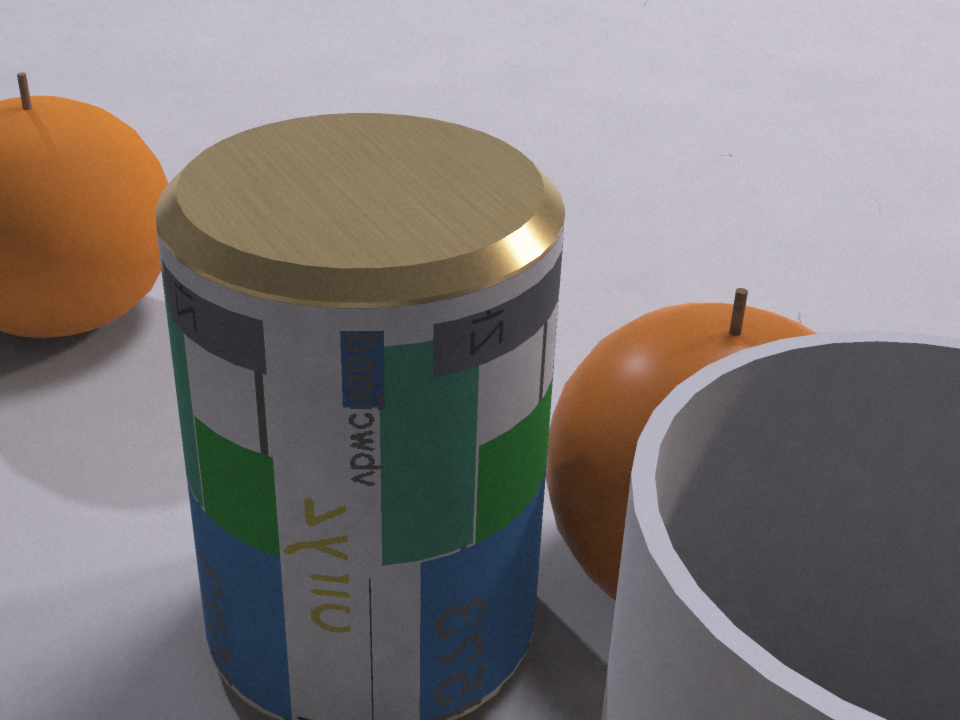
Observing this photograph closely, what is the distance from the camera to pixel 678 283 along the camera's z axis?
42.5 centimetres

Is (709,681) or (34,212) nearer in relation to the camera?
(709,681)

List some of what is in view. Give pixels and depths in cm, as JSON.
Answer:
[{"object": "can", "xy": [364, 408], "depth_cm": 20.9}]

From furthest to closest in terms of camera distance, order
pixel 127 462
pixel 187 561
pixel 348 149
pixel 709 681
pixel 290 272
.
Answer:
pixel 127 462 > pixel 187 561 > pixel 348 149 > pixel 290 272 > pixel 709 681

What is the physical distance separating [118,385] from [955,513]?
0.799 feet

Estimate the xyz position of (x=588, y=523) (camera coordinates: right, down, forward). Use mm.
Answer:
(23, 34, 263)

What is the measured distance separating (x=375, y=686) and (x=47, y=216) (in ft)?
0.56

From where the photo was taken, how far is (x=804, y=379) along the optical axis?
0.19 metres

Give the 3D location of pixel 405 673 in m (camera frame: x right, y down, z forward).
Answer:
(-0.015, 0.061, 0.244)

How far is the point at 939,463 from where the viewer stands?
0.20 metres

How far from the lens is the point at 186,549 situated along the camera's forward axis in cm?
30.5

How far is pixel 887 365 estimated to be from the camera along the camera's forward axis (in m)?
0.19

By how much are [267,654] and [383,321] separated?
8.3 cm

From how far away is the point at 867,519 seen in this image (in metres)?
0.21

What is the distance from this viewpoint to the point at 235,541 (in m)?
0.23

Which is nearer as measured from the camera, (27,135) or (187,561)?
(187,561)

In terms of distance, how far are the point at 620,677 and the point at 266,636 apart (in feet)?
0.33

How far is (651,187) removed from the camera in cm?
49.0
